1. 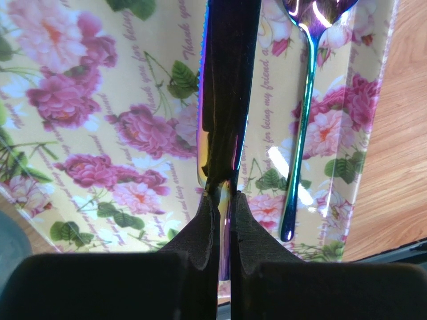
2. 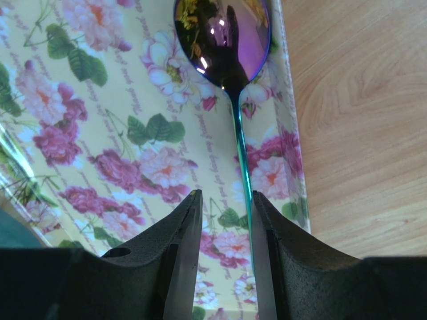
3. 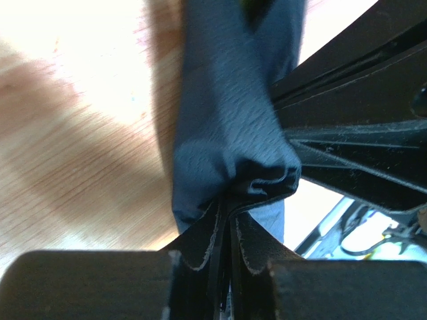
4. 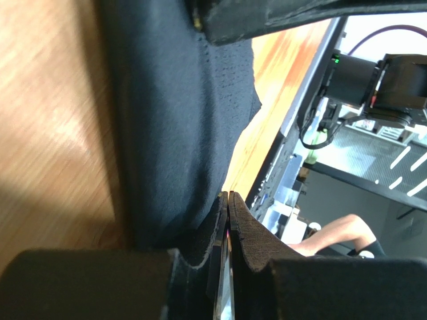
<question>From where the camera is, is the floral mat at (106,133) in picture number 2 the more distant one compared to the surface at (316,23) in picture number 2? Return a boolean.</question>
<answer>true</answer>
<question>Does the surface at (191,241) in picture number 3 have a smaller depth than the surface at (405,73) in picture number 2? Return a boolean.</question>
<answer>true</answer>
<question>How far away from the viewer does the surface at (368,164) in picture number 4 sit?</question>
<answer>417.2 centimetres</answer>
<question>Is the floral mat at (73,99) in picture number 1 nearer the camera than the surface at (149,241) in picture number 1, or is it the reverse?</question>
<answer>the floral mat at (73,99) in picture number 1</answer>
